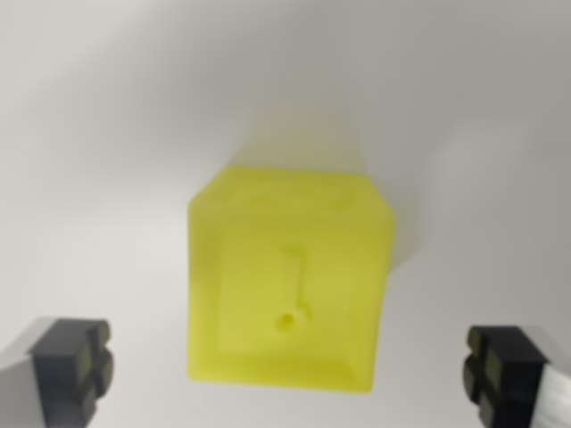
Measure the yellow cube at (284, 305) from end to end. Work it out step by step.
Physical size ≈ 7.2 cm
Edges: (279, 385), (295, 170)
Apparent size = √((295 - 279)² + (385 - 170)²) = 216 px
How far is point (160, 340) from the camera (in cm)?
18.6
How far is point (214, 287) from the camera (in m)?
0.122
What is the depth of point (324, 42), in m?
0.153
